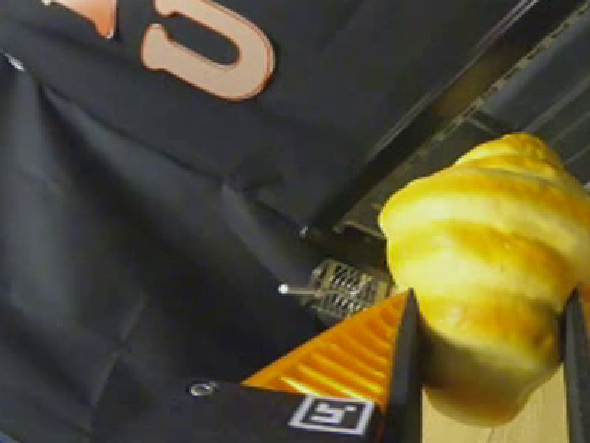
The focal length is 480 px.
Please identify which of the spot at (x=332, y=380) and the golden croissant at (x=494, y=239) is nearest the camera.
the spot at (x=332, y=380)
How far from the camera would you say the spot at (x=574, y=216) is?
approximately 0.123m
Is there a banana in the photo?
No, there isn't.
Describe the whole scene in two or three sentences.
A golden croissant sits between the dark-edged jaws of a gripper, with an orange ribbed part visible beside it. Behind it is a wrinkled black cloth with large peach-coloured lettering at the top. A small metal object with a patterned surface and a black-and-white square marker can also be seen.
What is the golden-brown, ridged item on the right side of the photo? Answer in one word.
Croissant
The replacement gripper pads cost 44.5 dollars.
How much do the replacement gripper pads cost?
The replacement gripper pads cost 44.5 dollars.
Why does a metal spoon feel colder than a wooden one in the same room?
Metal conducts heat away from your hand faster than wood does.
The spot at (x=341, y=241) vs the spot at (x=382, y=434): is the first one farther from the camera?
yep
What distance is the spot at (x=505, y=186) from the camera at?
approximately 0.128m
